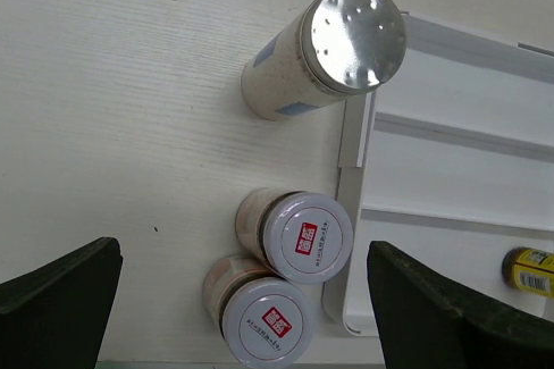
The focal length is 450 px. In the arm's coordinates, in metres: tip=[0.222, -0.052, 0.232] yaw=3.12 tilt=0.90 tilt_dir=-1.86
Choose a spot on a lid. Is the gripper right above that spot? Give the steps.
Lid: at (267, 317)
Going straight down, the gripper lands at: (167, 212)
Error right in the picture ≈ 0.053 m
Error up in the picture ≈ -0.064 m
Picture right, in the arm's axes = (cos(yaw), sin(yaw)) = (cos(3.12), sin(3.12)) = (-1.000, 0.022)
Picture up, in the arm's axes = (-sin(yaw), cos(yaw)) = (-0.022, -1.000)
Move = error right · picture right + error up · picture up = 0.053 · (-1.000, 0.022) + (-0.064) · (-0.022, -1.000) = (-0.052, 0.065) m
New position = tip + move = (0.222, -0.052) + (-0.052, 0.065) = (0.170, 0.013) m
Distance to move = √((-0.052)² + 0.065²) = 0.083 m
Lined up (within 0.02 m)? 0.083 ≥ 0.02, so no
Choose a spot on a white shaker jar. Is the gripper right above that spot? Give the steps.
White shaker jar: at (342, 48)
Going straight down, the gripper lands at: (167, 212)
Error right in the picture ≈ 0.074 m
Error up in the picture ≈ 0.094 m
Picture right, in the arm's axes = (cos(yaw), sin(yaw)) = (cos(3.12), sin(3.12)) = (-1.000, 0.022)
Picture up, in the arm's axes = (-sin(yaw), cos(yaw)) = (-0.022, -1.000)
Move = error right · picture right + error up · picture up = 0.074 · (-1.000, 0.022) + 0.094 · (-0.022, -1.000) = (-0.076, -0.092) m
New position = tip + move = (0.222, -0.052) + (-0.076, -0.092) = (0.146, -0.144) m
Distance to move = √((-0.076)² + (-0.092)²) = 0.119 m
Lined up (within 0.02 m)? 0.119 ≥ 0.02, so no
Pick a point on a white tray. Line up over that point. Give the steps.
White tray: at (473, 158)
Going straight down, the gripper lands at: (167, 212)
Error right in the picture ≈ 0.294 m
Error up in the picture ≈ 0.048 m
Picture right, in the arm's axes = (cos(yaw), sin(yaw)) = (cos(3.12), sin(3.12)) = (-1.000, 0.022)
Picture up, in the arm's axes = (-sin(yaw), cos(yaw)) = (-0.022, -1.000)
Move = error right · picture right + error up · picture up = 0.294 · (-1.000, 0.022) + 0.048 · (-0.022, -1.000) = (-0.295, -0.042) m
New position = tip + move = (0.222, -0.052) + (-0.295, -0.042) = (-0.073, -0.094) m
Distance to move = √((-0.295)² + (-0.042)²) = 0.298 m
Already lined up (within 0.02 m)? 0.298 ≥ 0.02, so no
